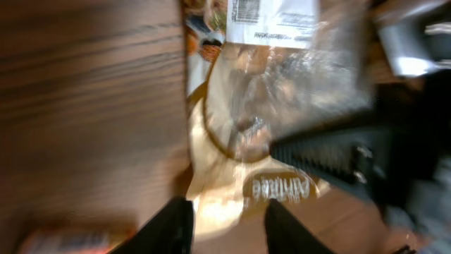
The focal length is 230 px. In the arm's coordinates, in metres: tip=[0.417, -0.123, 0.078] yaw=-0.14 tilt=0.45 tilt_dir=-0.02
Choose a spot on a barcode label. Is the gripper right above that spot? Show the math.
Barcode label: at (271, 16)
Spot straight below the gripper: (173, 129)
Gap right in the picture ≈ 0.077 m
Gap up in the picture ≈ 0.078 m
Picture right, in the arm's axes = (cos(yaw), sin(yaw)) = (cos(-0.14), sin(-0.14)) = (0.990, -0.140)
Picture up, in the arm's axes = (-sin(yaw), cos(yaw)) = (0.140, 0.990)
Move = gap right · picture right + gap up · picture up = 0.077 · (0.990, -0.140) + 0.078 · (0.140, 0.990) = (0.087, 0.066) m
Goal = tip + move = (0.417, -0.123) + (0.087, 0.066) = (0.504, -0.057) m
Length of the move = √(0.087² + 0.066²) = 0.109 m
Lined up (within 0.02 m)? 0.109 ≥ 0.02, so no
